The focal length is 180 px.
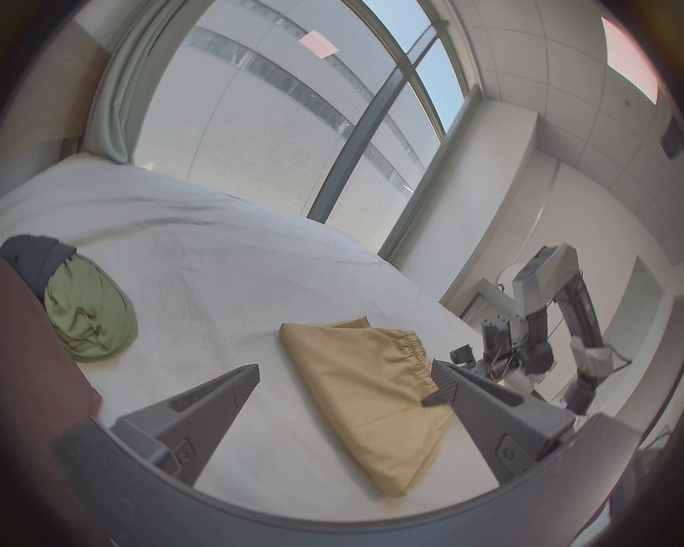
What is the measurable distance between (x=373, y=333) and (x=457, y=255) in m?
1.848

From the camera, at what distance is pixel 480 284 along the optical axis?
192.9cm

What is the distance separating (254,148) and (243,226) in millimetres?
772

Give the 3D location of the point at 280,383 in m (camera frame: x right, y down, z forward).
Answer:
(-0.073, 0.132, 0.196)

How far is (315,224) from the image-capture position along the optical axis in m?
1.232

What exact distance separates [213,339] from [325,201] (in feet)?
4.537

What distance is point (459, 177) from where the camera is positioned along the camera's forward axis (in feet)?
5.510

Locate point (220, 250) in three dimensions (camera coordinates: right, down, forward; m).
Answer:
(-0.268, -0.052, 0.363)

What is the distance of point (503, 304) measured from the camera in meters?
1.705

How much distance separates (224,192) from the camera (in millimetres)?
816

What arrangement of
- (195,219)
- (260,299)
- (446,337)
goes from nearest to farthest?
1. (260,299)
2. (195,219)
3. (446,337)

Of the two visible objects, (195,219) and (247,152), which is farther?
(247,152)

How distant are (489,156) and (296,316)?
2.478 metres

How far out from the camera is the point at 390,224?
2.041 meters

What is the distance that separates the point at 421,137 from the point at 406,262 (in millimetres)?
1423

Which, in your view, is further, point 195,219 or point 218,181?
point 218,181

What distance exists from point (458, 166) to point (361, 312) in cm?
219.2

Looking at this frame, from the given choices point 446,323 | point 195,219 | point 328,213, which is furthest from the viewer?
point 328,213

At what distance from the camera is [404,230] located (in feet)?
6.519

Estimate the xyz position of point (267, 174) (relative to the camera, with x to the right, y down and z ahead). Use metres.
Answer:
(-0.504, -0.675, 1.109)

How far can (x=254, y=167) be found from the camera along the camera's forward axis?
102.3cm

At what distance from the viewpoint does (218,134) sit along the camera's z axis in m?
0.757

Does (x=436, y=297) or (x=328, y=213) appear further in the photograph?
(x=436, y=297)
